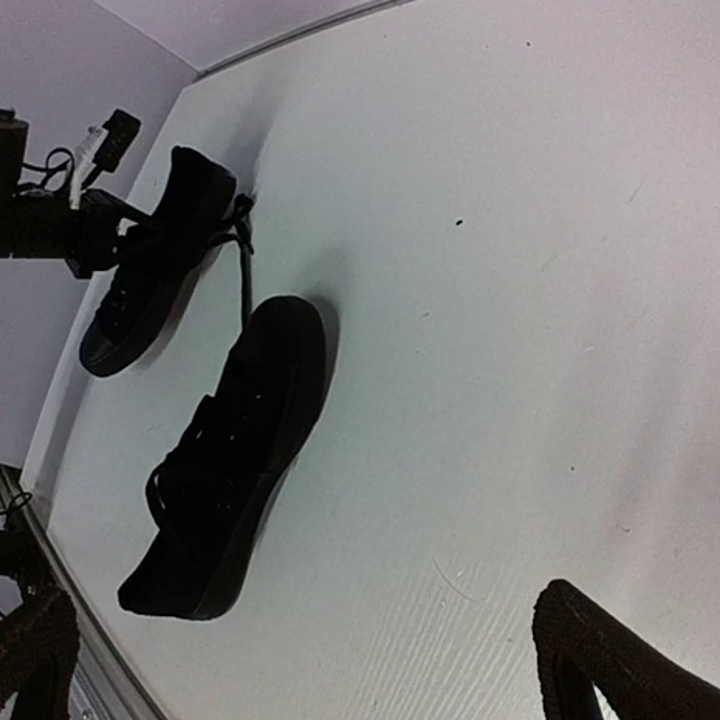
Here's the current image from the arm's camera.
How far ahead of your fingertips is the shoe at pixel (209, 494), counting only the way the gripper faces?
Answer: 21.2 centimeters
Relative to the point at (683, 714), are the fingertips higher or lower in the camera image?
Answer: Higher
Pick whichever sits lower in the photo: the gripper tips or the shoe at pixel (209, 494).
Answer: The gripper tips
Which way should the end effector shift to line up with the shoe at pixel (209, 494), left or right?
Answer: Left
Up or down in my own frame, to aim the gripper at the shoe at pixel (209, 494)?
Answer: Down
